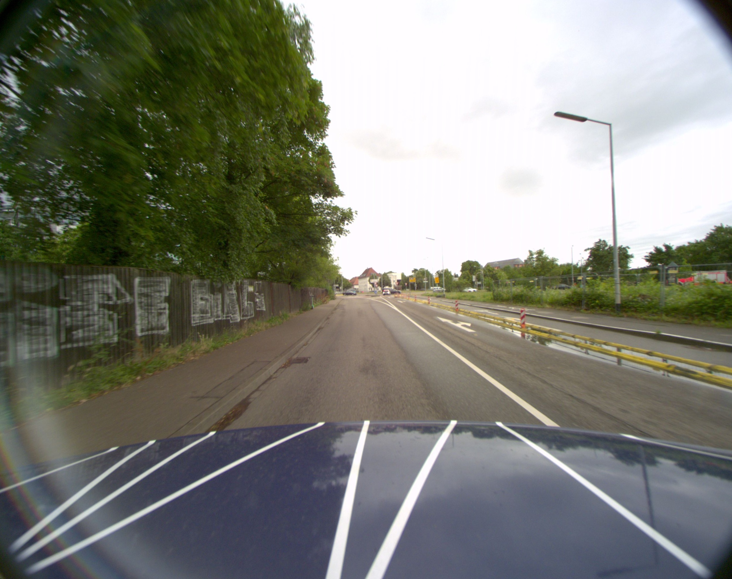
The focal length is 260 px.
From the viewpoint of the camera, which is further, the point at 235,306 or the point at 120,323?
the point at 235,306

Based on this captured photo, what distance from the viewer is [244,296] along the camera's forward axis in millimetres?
9676

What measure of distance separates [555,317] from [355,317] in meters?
10.6

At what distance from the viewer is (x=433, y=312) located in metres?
17.3

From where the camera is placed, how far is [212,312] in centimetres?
766

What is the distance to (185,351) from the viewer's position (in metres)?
5.91

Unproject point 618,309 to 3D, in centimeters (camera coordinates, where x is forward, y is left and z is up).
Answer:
(1090, -1064, -70)

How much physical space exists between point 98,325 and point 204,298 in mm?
2791

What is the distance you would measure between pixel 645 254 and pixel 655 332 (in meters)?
84.5

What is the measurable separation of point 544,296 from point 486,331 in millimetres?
10105

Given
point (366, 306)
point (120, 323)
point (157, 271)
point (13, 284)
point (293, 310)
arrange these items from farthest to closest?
1. point (366, 306)
2. point (293, 310)
3. point (157, 271)
4. point (120, 323)
5. point (13, 284)

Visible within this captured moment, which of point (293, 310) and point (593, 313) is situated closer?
point (593, 313)

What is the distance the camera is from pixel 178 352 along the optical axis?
553 cm

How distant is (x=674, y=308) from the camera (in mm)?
9458

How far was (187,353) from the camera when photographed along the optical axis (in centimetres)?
585

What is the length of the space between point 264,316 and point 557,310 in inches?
623

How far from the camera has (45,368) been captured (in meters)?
3.74

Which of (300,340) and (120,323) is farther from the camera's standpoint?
(300,340)

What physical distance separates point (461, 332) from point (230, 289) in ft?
26.8

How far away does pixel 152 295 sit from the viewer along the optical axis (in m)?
5.60

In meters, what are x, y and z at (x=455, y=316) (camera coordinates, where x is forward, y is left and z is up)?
(14.65, -5.01, -1.38)

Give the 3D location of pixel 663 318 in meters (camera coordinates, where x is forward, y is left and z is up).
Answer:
(9.29, -10.70, -0.94)

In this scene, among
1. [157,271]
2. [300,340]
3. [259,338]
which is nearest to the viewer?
[157,271]
